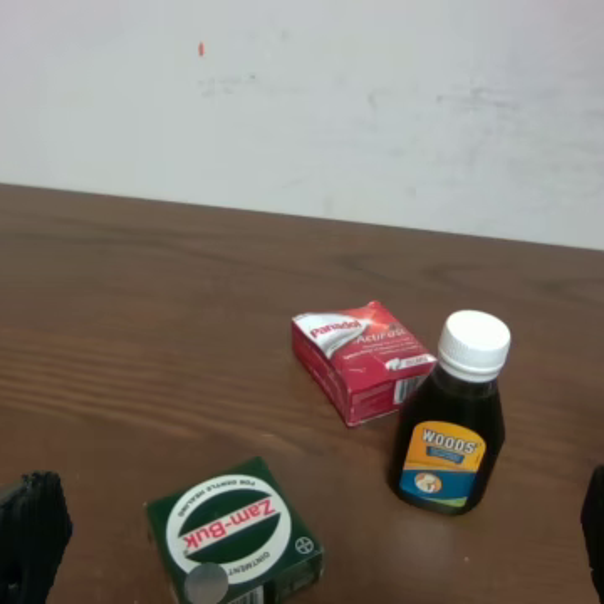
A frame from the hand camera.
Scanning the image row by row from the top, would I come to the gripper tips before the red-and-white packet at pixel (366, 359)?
no
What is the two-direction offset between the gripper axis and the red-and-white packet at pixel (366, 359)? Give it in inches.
1.3 inches right / 4.4 inches down
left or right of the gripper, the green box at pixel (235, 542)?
left
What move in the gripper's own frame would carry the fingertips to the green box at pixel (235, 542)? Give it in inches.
1.3 inches left / 5.0 inches down / 3.9 inches forward
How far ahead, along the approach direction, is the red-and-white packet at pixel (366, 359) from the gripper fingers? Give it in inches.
8.7 inches
